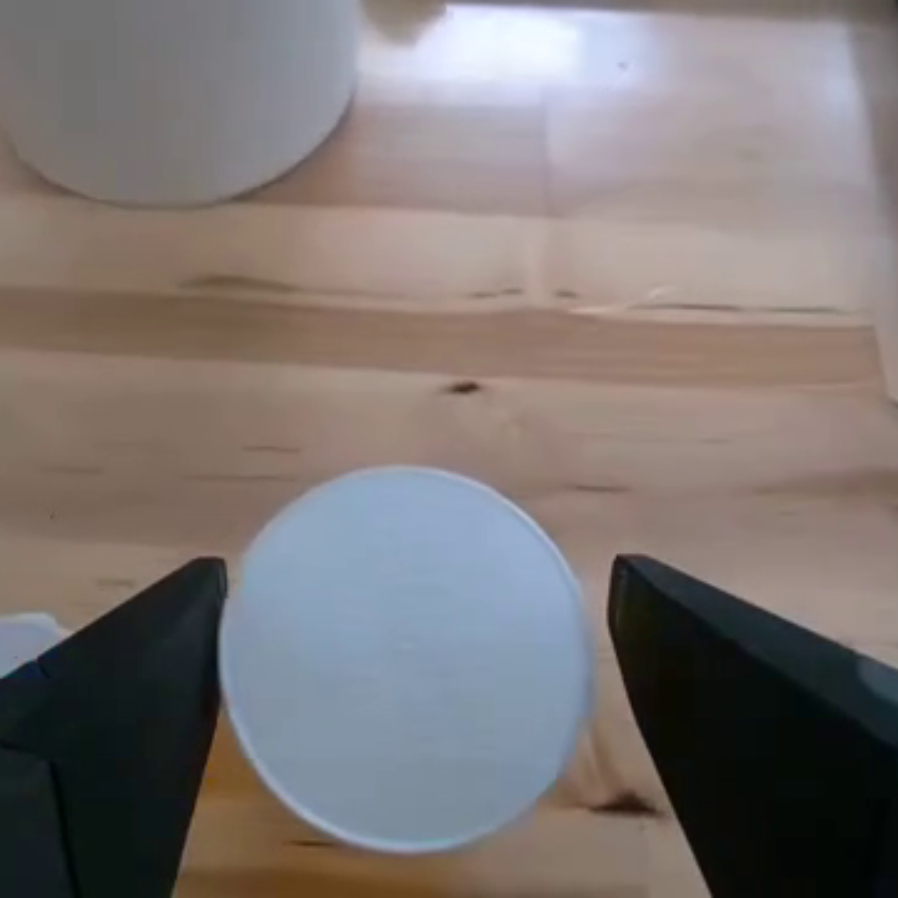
Q1. To pick up the white round cap located at 405,627, how wide is it across? Use a full sentence.
A1. The breadth of the white round cap located at 405,627 is about 4.3 cm.

Q2. What is the depth value of the white round cap located at 405,627? Use a full sentence.
A2. From the lens, the white round cap located at 405,627 is about 9.4 cm away.

